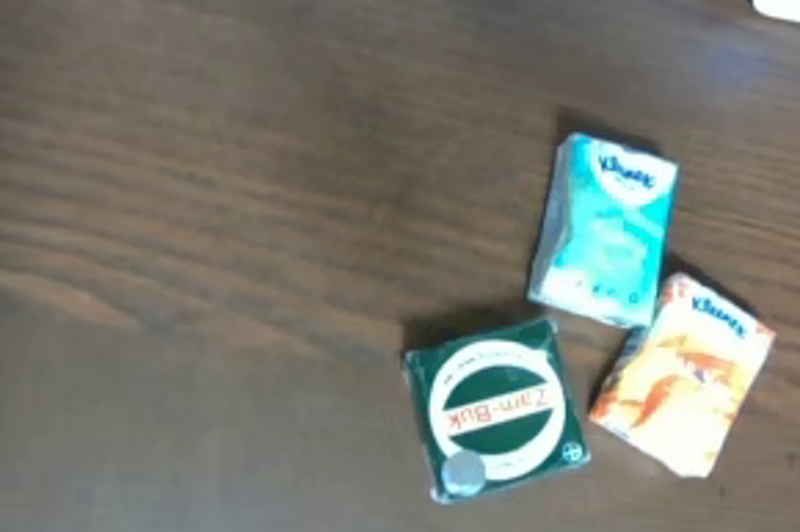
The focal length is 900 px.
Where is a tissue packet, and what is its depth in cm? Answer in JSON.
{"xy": [602, 246], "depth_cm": 37.5}
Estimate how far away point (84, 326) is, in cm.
35.6
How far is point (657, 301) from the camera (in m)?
0.387
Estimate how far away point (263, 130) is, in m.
0.387
